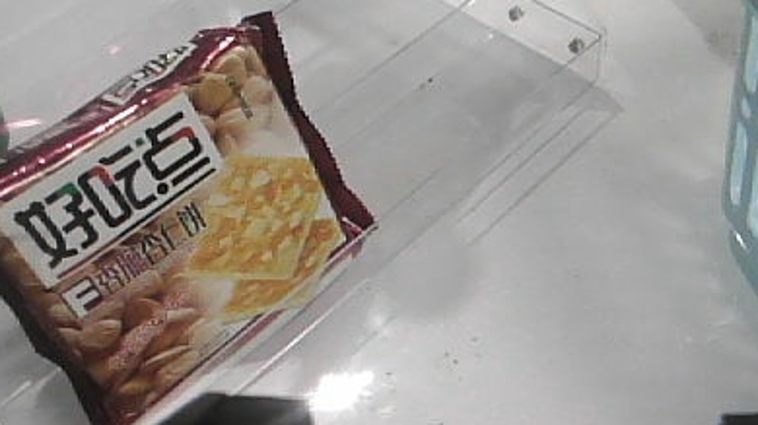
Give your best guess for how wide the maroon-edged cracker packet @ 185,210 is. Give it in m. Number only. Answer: 0.137
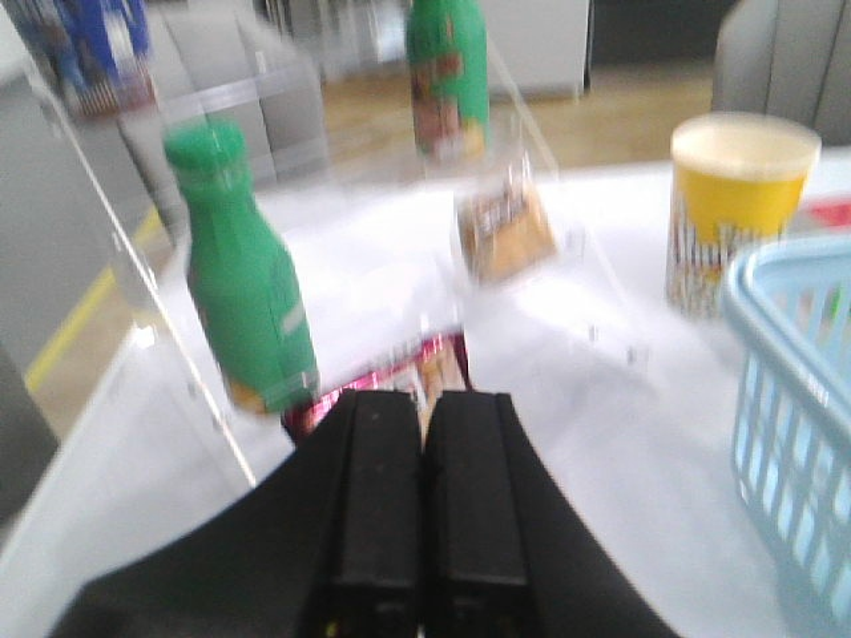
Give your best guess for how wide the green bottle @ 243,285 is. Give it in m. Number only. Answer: 0.061
